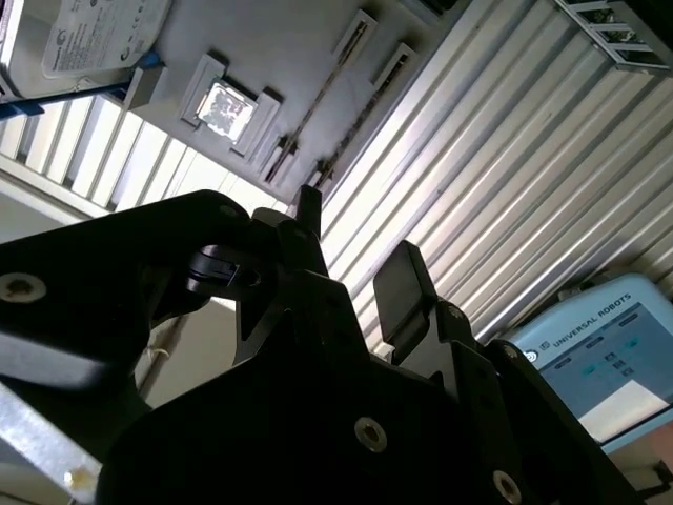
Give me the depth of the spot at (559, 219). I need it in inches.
Approximately 14.8 in.

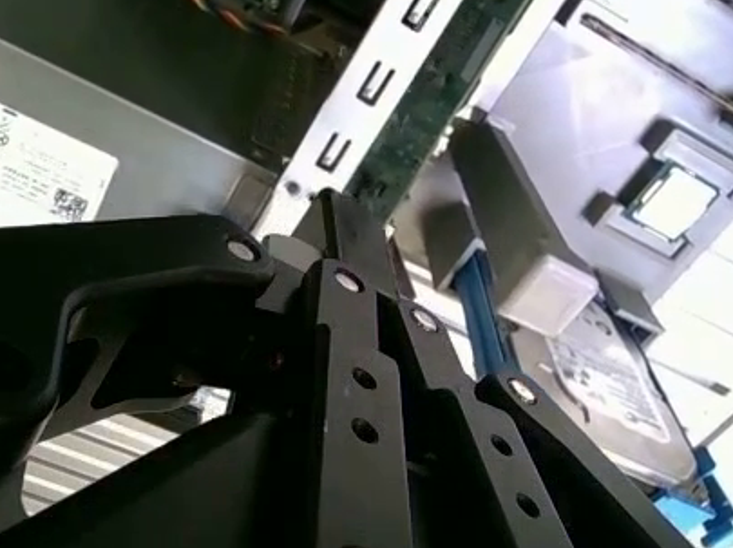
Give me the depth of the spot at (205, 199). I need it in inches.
Approximately 8.5 in.

